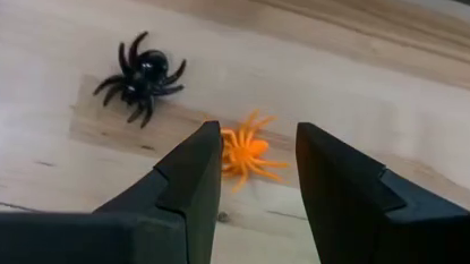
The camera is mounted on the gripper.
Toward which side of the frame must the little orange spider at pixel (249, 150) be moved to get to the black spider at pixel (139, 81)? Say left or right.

left

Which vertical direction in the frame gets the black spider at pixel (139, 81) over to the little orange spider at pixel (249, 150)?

down

